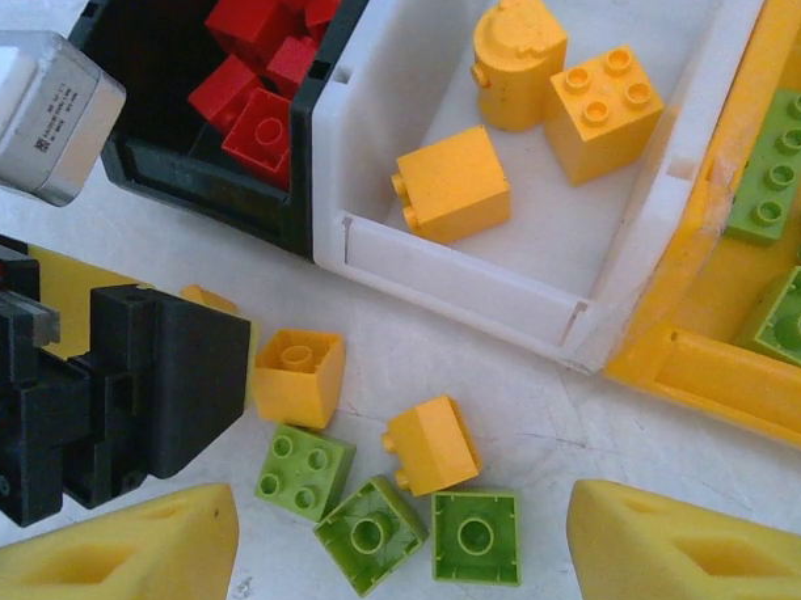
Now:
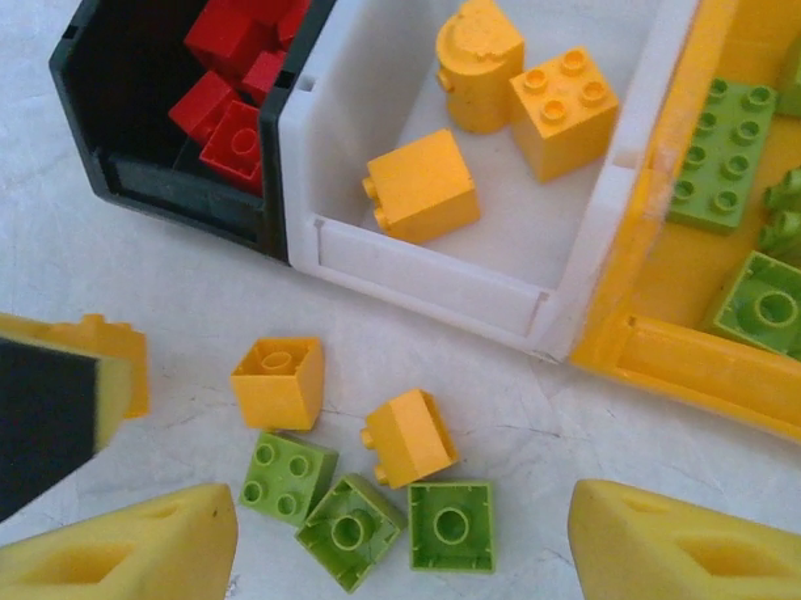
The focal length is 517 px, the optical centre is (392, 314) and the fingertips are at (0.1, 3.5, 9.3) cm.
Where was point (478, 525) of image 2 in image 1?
[504, 536]
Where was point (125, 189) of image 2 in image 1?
[141, 176]
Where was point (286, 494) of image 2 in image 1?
[304, 488]
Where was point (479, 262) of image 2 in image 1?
[512, 267]
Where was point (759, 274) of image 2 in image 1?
out of view
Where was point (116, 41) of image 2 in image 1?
[136, 21]
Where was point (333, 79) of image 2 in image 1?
[368, 71]
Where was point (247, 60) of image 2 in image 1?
[271, 46]
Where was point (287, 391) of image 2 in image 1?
[306, 388]
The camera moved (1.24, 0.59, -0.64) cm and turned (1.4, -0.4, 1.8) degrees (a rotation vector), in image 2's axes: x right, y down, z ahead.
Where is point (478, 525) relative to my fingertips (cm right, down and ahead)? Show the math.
Same point in image 1: (504, 536)
Lens distortion: small
Corrected for the turn = (504, 536) rotated by (-1.4, 0.4, -1.8) degrees = (516, 548)
Shift in x = 516 - 478 = 38 px
Pixels from centre = 516 - 392 = 124 px
Depth = (focal length × move right - pixels from centre × move ahead) / shift = (517 × 1.24 - 124 × (-0.64)) / 38 = (641.08 - (-79.36)) / 38 = 720.44 / 38 = 19.0 cm
Right of the camera = (x - centre x) × depth / focal length = (478 - 392) × 19.0 / 517 = 3.2 cm
Down from the camera = (y - centre y) × depth / focal length = (525 - 314) × 19.0 / 517 = 7.8 cm
Offset = (right, down, depth) - fingertips = (3.2, 7.8, 19.0) - (0.1, 3.5, 9.3) = (3.1, 4.3, 9.7) cm
Between the fingers? no
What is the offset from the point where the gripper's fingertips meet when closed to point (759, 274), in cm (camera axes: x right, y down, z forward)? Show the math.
Same point in image 1: out of view, so can't triangulate
Depth by eye ≈ 18.9 cm
Right of the camera ≈ 13.6 cm
Down from the camera ≈ -1.5 cm
Offset = (right, down, depth) - fingertips = (13.6, -1.5, 18.9) - (0.1, 3.5, 9.3) = (13.5, -5.0, 9.6) cm
Between the fingers? no
